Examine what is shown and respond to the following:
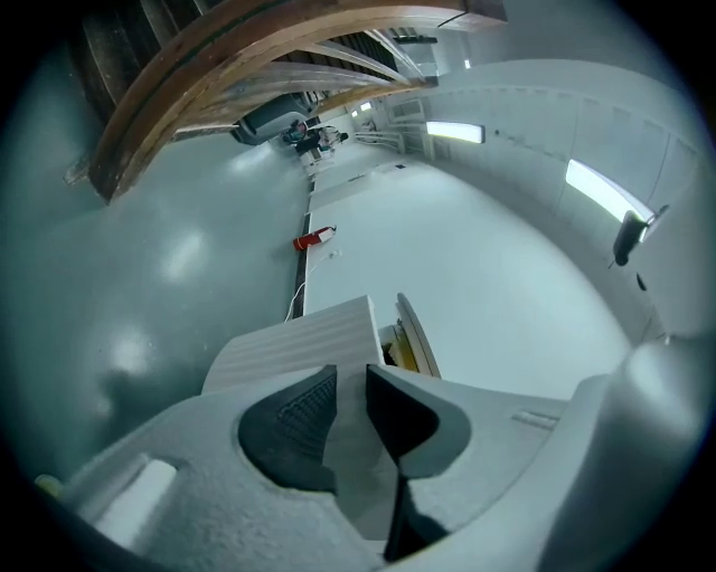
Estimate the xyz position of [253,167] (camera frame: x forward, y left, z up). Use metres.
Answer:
(1.374, 1.074, 1.217)

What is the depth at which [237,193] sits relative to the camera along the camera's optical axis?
1.061 meters

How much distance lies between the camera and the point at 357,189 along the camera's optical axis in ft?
8.642

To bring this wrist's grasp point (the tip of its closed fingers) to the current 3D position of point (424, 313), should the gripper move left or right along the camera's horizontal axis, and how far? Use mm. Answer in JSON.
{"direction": "right", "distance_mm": 406}

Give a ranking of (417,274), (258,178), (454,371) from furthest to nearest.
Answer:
(258,178) → (417,274) → (454,371)

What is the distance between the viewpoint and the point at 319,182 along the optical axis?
3.748m

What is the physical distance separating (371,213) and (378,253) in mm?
744

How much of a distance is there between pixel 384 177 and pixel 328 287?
2.411m

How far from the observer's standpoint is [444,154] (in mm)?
2389

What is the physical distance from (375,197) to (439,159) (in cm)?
172.4

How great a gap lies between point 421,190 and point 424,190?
0.046 meters

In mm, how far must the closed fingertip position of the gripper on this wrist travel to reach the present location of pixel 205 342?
802

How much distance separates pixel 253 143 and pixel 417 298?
2143mm

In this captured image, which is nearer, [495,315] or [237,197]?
[495,315]

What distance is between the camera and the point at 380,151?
4.186m

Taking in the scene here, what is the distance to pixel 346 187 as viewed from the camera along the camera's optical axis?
9.459 feet

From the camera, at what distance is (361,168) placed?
3.461m

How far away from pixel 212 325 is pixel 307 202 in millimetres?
2916

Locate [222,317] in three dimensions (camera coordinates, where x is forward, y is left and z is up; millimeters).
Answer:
(682, 654, -164)

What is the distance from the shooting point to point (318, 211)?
2.537 metres

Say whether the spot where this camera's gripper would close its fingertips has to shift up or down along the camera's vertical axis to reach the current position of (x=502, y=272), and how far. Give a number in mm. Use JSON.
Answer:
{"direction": "up", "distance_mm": 137}

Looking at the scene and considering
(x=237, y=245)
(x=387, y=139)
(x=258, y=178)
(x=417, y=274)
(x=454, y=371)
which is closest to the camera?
(x=454, y=371)

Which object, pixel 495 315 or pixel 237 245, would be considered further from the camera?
pixel 237 245

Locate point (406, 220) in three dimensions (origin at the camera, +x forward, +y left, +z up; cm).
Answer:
(164.4, -51.0, 65.9)

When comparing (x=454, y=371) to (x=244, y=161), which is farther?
(x=244, y=161)

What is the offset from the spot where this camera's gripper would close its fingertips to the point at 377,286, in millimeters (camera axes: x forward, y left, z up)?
(1126, -142, 36)

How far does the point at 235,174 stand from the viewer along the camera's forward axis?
106.0 centimetres
